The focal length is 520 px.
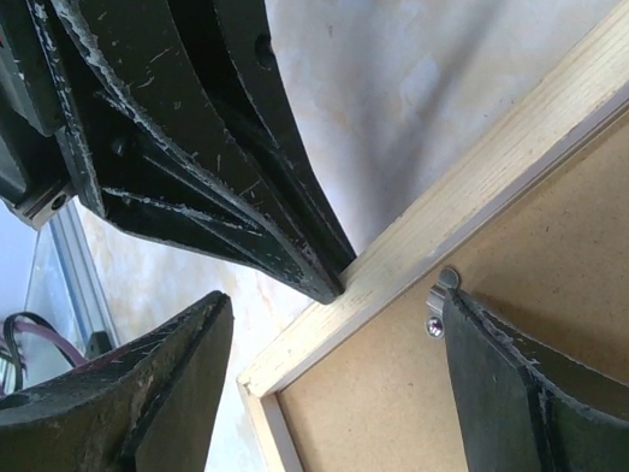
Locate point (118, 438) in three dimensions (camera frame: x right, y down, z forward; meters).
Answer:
(-0.028, 0.029, 0.077)

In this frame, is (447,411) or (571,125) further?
(447,411)

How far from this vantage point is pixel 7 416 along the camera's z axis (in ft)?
0.22

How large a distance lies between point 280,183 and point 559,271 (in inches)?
3.20

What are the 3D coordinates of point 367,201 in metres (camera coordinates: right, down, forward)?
(0.020, -0.013, 0.192)

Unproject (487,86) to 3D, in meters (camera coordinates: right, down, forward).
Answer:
(0.051, -0.044, 0.149)

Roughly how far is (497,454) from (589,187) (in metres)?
0.07

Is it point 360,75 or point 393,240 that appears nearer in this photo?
point 393,240

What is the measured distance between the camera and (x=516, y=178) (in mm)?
123

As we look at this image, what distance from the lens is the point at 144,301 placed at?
0.37 meters

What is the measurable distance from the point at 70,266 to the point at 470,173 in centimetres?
47.3

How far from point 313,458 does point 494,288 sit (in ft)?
0.37

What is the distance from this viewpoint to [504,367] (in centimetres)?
9.2

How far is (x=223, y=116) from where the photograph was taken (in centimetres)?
14.8

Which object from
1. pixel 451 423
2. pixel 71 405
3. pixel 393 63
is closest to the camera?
pixel 71 405

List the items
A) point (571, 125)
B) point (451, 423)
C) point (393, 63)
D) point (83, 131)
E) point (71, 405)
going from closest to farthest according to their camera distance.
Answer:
point (71, 405) → point (571, 125) → point (83, 131) → point (451, 423) → point (393, 63)

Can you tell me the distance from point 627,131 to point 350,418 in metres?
0.13

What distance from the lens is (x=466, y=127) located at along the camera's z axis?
6.12 inches

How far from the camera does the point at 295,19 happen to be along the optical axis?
22.1 centimetres

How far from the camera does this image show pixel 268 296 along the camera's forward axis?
247 millimetres

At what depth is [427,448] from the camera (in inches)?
6.32

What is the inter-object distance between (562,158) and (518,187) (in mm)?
12

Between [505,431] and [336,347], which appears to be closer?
[505,431]
